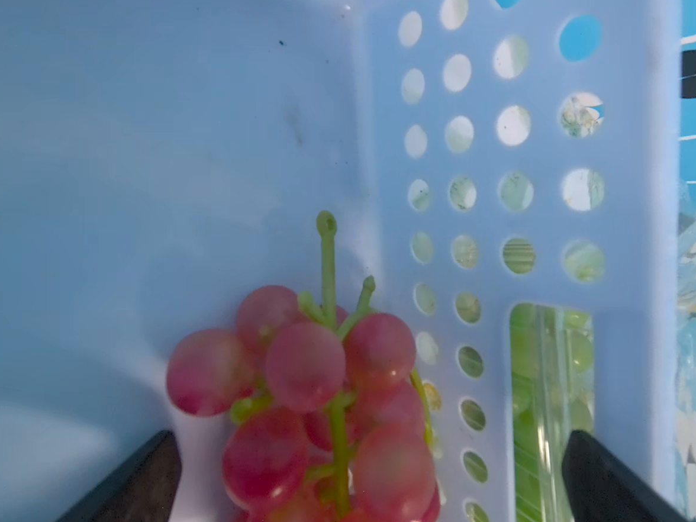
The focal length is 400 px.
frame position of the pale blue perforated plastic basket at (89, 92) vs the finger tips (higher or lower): higher
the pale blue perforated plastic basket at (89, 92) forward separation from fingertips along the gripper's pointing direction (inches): 1.0
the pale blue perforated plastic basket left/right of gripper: left
